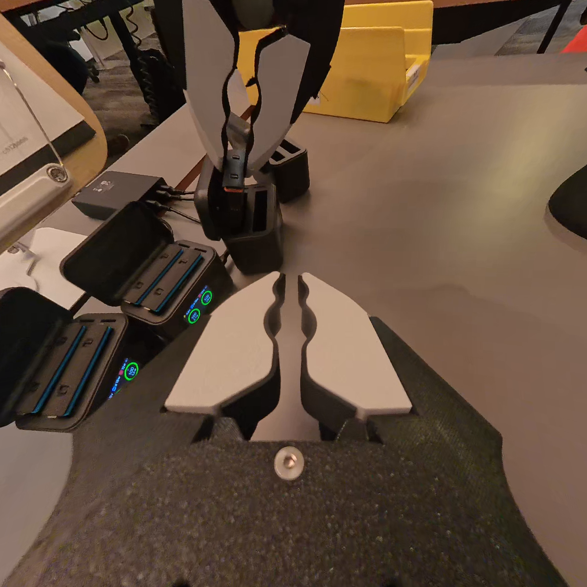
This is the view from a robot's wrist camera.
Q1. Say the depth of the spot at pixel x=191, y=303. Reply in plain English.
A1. Seen from the camera, the spot at pixel x=191, y=303 lies at a depth of 19.0cm.

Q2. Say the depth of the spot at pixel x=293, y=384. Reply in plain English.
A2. Seen from the camera, the spot at pixel x=293, y=384 lies at a depth of 18.5cm.

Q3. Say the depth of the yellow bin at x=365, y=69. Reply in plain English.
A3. Seen from the camera, the yellow bin at x=365, y=69 lies at a depth of 32.6cm.

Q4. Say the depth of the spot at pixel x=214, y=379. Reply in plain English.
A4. Seen from the camera, the spot at pixel x=214, y=379 lies at a depth of 7.0cm.

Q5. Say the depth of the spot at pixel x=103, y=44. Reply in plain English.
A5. Seen from the camera, the spot at pixel x=103, y=44 lies at a depth of 355.7cm.

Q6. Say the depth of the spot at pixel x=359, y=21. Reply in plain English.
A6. Seen from the camera, the spot at pixel x=359, y=21 lies at a depth of 36.4cm.

